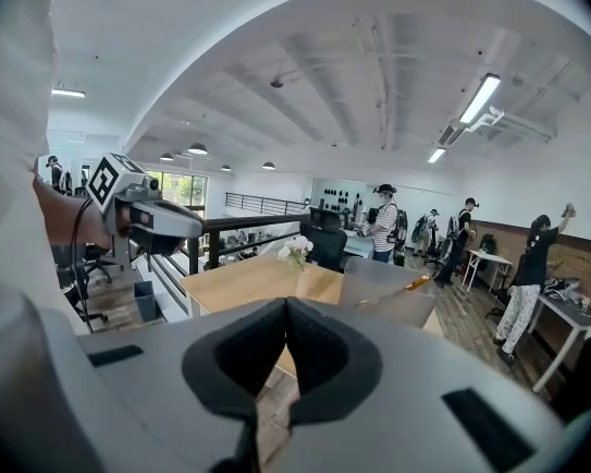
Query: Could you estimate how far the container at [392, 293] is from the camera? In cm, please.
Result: 52
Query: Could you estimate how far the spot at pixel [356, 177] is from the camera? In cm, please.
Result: 571
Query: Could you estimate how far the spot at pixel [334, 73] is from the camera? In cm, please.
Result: 211
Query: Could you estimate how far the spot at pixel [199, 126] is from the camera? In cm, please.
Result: 400
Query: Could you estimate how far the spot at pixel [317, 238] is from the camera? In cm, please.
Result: 155
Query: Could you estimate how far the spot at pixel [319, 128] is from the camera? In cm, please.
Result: 466
